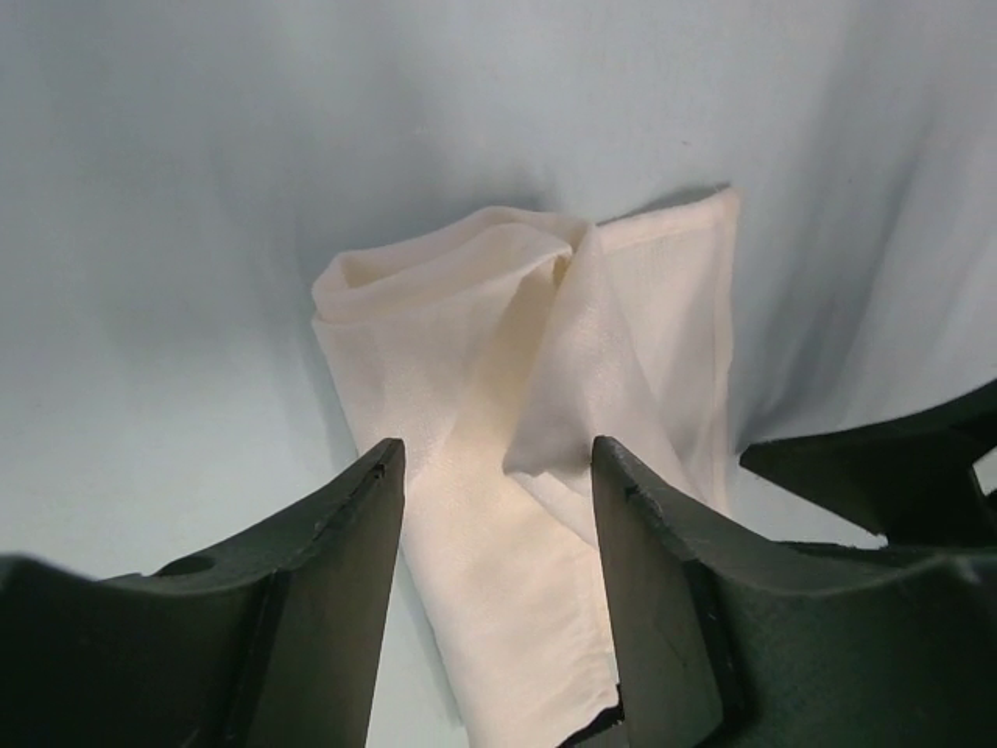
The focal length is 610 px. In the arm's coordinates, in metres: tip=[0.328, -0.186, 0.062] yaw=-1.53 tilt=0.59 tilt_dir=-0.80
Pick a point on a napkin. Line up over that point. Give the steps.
Napkin: at (468, 359)
Going straight down, the gripper lands at: (446, 386)
Gap right in the picture ≈ 0.007 m
Gap up in the picture ≈ 0.008 m
Picture right, in the arm's axes = (cos(yaw), sin(yaw)) = (cos(-1.53), sin(-1.53)) = (0.041, -0.999)
Picture up, in the arm's axes = (-sin(yaw), cos(yaw)) = (0.999, 0.041)
Move = gap right × picture right + gap up × picture up = 0.007 × (0.041, -0.999) + 0.008 × (0.999, 0.041) = (0.008, -0.007) m
Target = tip + move = (0.328, -0.186) + (0.008, -0.007) = (0.336, -0.193) m
Length of the move = √(0.008² + (-0.007)²) = 0.011 m
Lined up before moving (within 0.02 m)? 0.011 < 0.02, so yes
